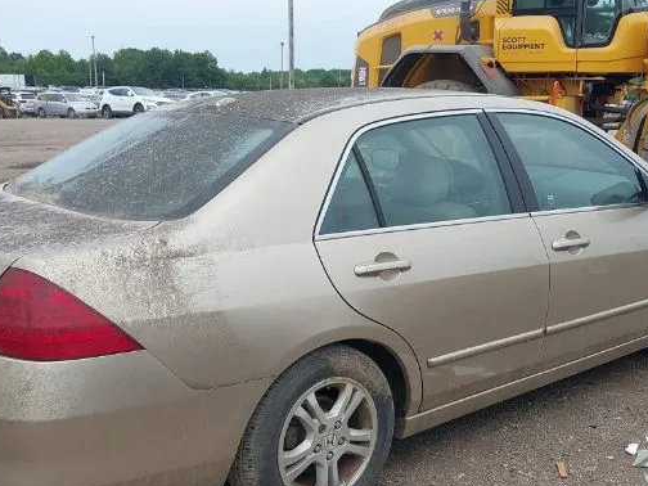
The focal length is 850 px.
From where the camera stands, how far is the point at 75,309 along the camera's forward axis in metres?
2.50

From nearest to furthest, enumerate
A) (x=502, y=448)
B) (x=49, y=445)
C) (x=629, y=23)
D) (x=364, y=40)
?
1. (x=49, y=445)
2. (x=502, y=448)
3. (x=629, y=23)
4. (x=364, y=40)

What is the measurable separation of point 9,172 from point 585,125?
12562mm

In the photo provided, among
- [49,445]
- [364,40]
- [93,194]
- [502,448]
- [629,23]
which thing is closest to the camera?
[49,445]

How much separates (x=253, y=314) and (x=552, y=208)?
1738 millimetres

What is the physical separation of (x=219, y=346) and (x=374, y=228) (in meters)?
0.83

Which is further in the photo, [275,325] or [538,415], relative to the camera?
[538,415]

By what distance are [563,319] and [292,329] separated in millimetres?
1547

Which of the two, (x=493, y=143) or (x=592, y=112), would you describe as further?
(x=592, y=112)

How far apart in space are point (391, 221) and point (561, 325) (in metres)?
1.08

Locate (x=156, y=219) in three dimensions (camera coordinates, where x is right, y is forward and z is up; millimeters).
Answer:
(-562, 2879, 78)

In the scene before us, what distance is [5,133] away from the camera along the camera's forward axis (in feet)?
95.7

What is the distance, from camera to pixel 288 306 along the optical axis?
284 cm

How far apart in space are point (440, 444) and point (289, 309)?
4.62 ft

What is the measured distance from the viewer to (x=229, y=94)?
408 cm

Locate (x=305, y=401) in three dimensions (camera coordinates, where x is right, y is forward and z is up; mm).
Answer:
(-66, 2993, -564)

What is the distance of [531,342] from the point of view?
371 centimetres

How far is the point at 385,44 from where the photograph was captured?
40.1ft

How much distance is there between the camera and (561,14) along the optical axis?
972cm

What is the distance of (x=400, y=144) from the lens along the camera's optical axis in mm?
3499

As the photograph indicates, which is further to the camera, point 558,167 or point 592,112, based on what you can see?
point 592,112

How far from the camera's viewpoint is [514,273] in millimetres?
3569

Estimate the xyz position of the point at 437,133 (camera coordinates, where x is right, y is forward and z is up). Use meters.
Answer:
(0.49, 3.67, 0.47)
